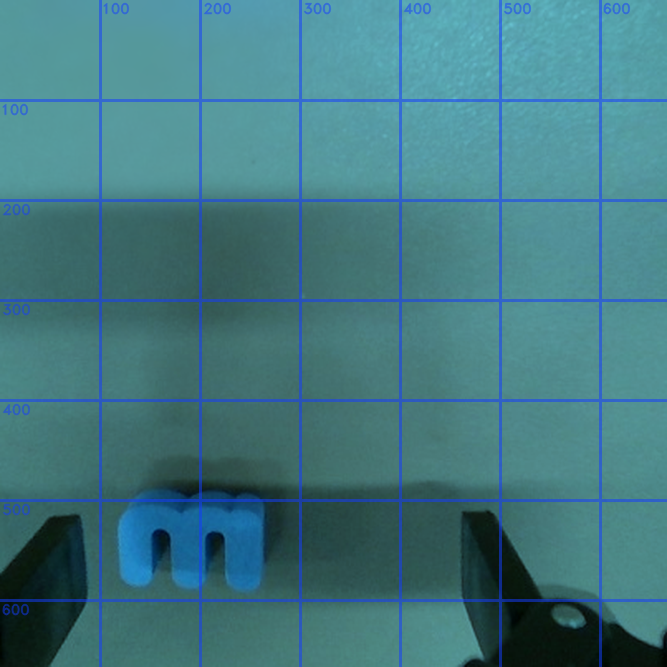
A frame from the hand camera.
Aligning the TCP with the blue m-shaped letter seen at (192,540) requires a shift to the left.
